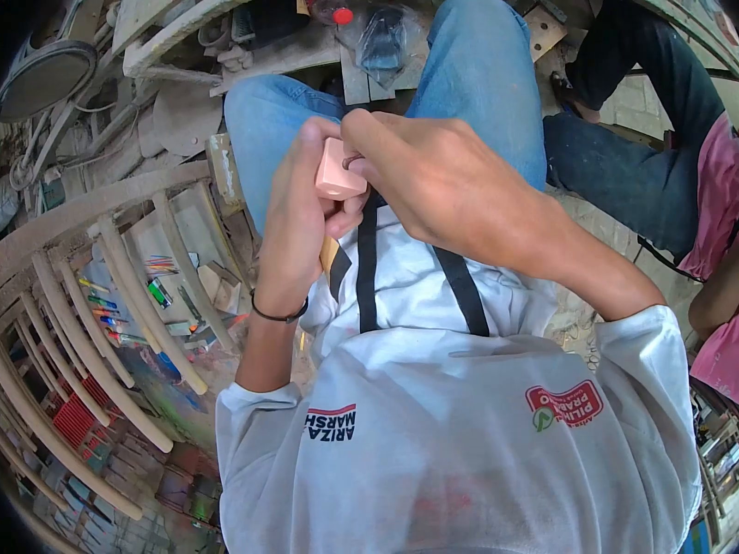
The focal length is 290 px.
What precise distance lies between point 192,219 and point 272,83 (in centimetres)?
41.8

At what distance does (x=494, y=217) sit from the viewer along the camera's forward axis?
0.414ft

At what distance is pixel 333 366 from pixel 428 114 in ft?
0.951

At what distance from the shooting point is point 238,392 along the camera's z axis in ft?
0.912

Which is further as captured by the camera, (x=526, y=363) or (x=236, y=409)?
(x=236, y=409)

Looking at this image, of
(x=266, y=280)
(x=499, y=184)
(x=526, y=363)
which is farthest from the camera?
(x=526, y=363)

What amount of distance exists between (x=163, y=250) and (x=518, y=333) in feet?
2.713

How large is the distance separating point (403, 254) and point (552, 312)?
0.679 feet

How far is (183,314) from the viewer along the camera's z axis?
70.4 cm

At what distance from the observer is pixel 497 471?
0.432ft

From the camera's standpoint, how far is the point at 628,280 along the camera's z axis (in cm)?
15.4

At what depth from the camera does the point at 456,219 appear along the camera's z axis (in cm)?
12.7

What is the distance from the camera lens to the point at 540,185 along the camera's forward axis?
27.3 centimetres

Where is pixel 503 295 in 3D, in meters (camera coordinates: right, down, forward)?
(0.136, 0.018, 0.268)

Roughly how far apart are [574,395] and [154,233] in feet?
3.007

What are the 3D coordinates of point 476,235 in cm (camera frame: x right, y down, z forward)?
(5.2, -2.1, 13.2)

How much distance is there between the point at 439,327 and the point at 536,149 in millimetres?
222

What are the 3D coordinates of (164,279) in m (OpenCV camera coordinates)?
(-0.592, 0.004, 0.666)

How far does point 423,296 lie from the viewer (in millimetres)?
270

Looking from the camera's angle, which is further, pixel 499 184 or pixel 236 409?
pixel 236 409

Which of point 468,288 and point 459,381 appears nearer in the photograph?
point 459,381

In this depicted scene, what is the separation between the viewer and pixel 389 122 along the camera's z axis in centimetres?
13.1

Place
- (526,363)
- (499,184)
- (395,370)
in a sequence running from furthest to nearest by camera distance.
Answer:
(395,370) > (526,363) > (499,184)
